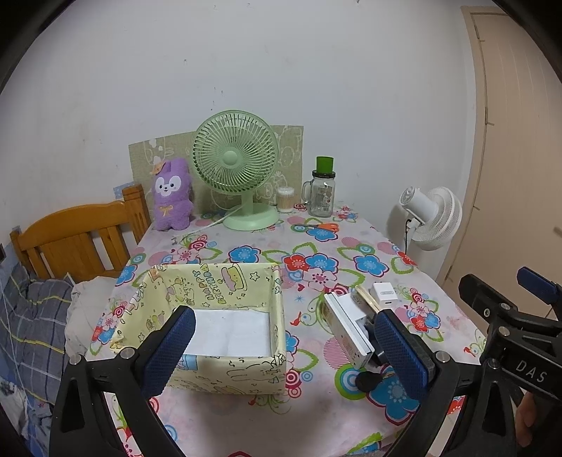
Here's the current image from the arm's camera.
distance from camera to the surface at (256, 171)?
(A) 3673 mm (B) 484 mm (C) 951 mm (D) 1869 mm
B
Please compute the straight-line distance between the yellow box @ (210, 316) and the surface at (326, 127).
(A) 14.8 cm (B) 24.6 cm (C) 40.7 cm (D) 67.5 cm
D
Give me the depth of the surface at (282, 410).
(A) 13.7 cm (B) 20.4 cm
B
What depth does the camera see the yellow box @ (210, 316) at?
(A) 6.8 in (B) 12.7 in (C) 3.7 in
B
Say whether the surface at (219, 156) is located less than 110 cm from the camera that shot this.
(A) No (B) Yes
B
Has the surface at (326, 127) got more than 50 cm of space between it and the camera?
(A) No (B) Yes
B
